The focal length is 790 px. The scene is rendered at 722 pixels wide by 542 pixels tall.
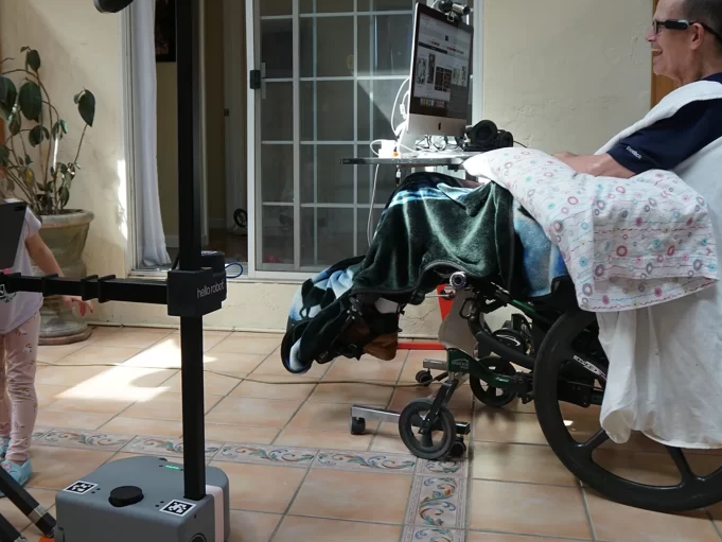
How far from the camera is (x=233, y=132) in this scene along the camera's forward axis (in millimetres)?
6198

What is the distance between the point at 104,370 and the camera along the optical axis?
10.1 ft

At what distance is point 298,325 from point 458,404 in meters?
0.68

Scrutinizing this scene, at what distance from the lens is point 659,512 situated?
1950 millimetres

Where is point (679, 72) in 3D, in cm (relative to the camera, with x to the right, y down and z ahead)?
(82, -51, 208)

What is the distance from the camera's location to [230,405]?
2694 millimetres

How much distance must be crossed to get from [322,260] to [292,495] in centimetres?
201

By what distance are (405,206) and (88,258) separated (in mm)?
2403

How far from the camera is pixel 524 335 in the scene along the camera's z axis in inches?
101

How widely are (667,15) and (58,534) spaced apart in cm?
190

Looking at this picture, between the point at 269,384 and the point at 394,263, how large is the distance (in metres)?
1.09

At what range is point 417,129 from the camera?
2.92 metres

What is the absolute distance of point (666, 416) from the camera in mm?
1866

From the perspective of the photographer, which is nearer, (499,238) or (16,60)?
(499,238)

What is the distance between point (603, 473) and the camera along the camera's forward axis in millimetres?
1996

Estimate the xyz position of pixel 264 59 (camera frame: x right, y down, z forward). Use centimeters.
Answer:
(-47, -102, 378)

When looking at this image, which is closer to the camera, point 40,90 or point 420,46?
point 420,46

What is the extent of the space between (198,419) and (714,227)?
3.97 ft

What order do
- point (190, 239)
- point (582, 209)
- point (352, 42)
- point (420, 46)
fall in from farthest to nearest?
point (352, 42) → point (420, 46) → point (582, 209) → point (190, 239)

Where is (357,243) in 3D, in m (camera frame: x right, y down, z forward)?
(-0.02, -0.13, 3.85)

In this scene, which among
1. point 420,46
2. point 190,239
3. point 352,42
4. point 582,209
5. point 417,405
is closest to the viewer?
point 190,239

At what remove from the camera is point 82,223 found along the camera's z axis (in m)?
3.60

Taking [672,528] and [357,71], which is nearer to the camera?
[672,528]
